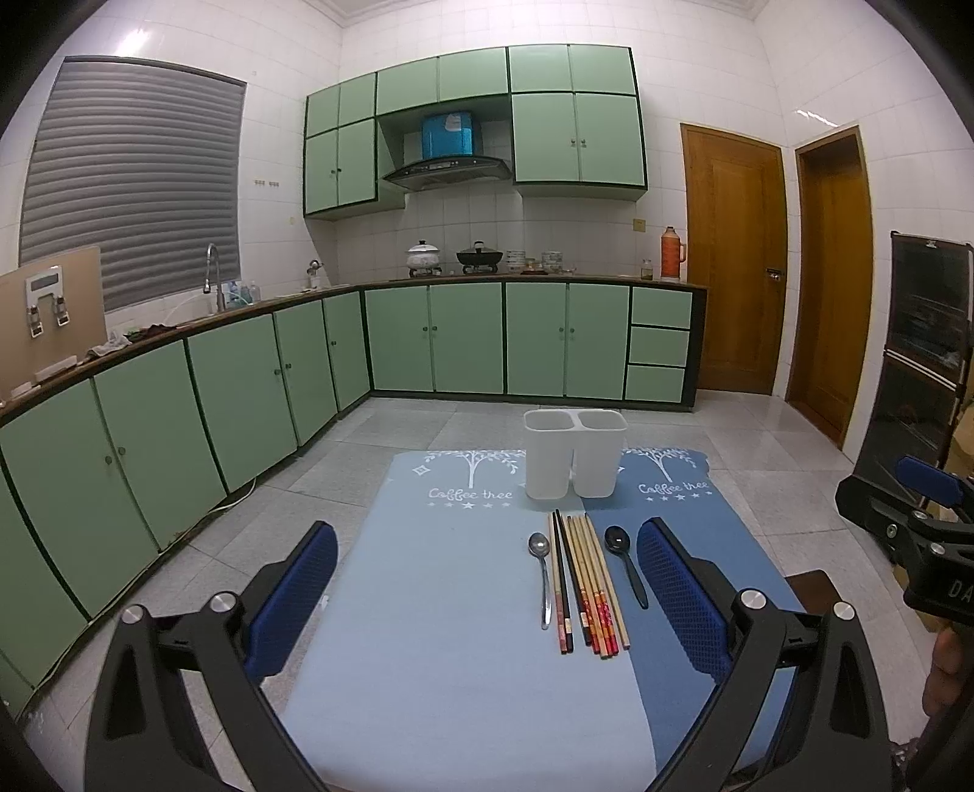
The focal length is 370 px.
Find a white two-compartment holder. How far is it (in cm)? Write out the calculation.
Pixel: (590, 438)
Edge pixels: (526, 454), (621, 452)
Size in pixels = √((621 - 526)² + (454 - 452)²) = 95 px
Actual size ≈ 14.3 cm
Distance = focal length · actual size / size in pixels = 370 · 14.3 / 95 = 55.7 cm
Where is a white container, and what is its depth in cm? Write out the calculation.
Pixel: (556, 421)
Edge pixels: (550, 409), (550, 499)
Size in pixels = 499 - 409 = 90 px
Actual size ≈ 13.9 cm
Distance = focal length · actual size / size in pixels = 370 · 13.9 / 90 = 57.1 cm
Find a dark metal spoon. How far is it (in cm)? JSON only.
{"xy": [616, 540], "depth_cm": 45.6}
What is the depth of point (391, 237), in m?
2.60
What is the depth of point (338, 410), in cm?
213.6
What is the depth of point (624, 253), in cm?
231.0
